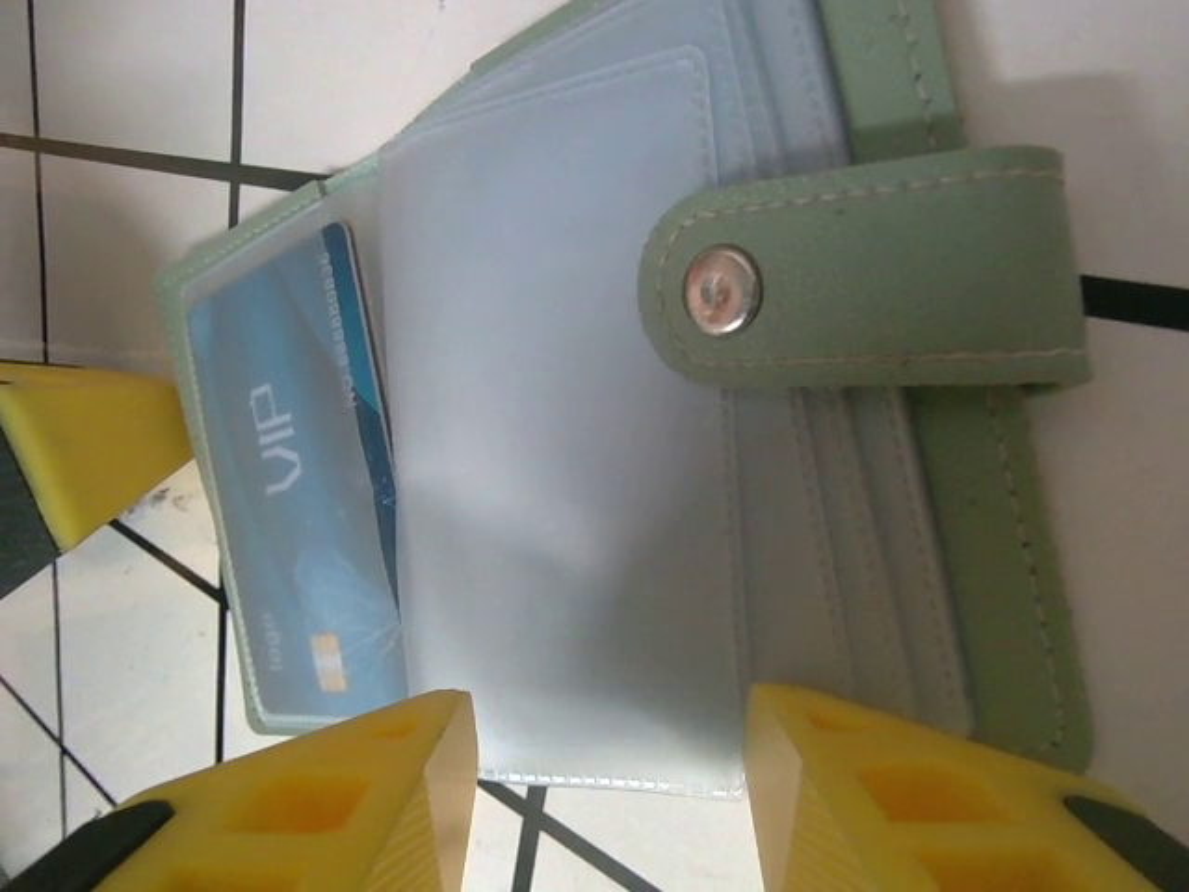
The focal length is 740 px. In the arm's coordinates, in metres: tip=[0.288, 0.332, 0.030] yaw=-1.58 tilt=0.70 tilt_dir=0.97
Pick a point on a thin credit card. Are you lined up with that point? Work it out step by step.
Thin credit card: pixel (290, 404)
Going straight down, the gripper lands at: (634, 708)
Error right in the image ~ -0.073 m
Error up in the image ~ 0.040 m
Image right, in the arm's axes = (cos(yaw), sin(yaw)) = (cos(-1.58), sin(-1.58)) = (-0.009, -1.000)
Image up, in the arm's axes = (-sin(yaw), cos(yaw)) = (1.000, -0.009)
Move = error right * image right + error up * image up = -0.073 * (-0.009, -1.000) + 0.040 * (1.000, -0.009) = (0.041, 0.073) m
New position = tip + move = (0.288, 0.332) + (0.041, 0.073) = (0.329, 0.405) m
Length of the move = sqrt(0.041**2 + 0.073**2) = 0.084 m
Lined up (within 0.02 m)? 0.084 >= 0.02, so no
